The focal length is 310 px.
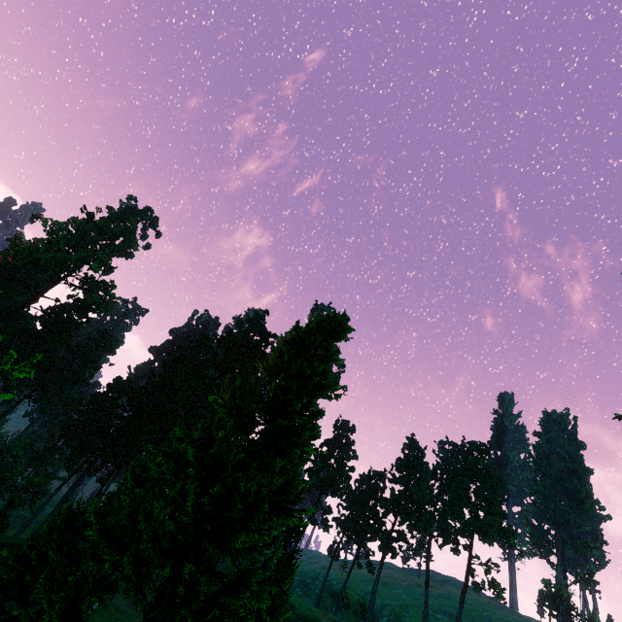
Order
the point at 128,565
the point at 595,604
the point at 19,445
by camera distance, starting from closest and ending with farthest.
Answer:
the point at 128,565
the point at 19,445
the point at 595,604

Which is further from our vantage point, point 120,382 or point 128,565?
point 120,382

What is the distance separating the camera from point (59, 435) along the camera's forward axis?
4872 cm

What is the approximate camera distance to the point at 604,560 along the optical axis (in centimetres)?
7588

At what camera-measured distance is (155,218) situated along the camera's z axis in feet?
230

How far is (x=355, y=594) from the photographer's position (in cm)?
6316

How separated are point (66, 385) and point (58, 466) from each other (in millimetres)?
17449

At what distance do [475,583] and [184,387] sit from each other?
2307 inches

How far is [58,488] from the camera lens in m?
40.1

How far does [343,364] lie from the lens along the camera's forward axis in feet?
191

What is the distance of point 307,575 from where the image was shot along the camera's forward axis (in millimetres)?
66938

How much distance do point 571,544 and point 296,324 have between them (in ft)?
306

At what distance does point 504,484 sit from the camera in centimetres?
5634

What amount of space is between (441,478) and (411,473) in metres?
11.1

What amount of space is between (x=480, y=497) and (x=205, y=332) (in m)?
59.4

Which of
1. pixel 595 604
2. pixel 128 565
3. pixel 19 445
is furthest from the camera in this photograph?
pixel 595 604

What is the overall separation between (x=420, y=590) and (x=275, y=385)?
86811 mm

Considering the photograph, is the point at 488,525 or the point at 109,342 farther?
the point at 109,342

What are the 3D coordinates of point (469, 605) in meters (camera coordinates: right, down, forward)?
(33.91, 62.95, 66.38)

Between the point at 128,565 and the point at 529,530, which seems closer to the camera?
the point at 128,565

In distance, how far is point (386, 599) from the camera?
64250 millimetres

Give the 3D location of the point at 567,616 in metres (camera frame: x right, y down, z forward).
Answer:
(49.66, 59.28, 60.31)

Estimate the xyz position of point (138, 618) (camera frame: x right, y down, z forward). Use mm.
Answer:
(-19639, 35019, 35406)
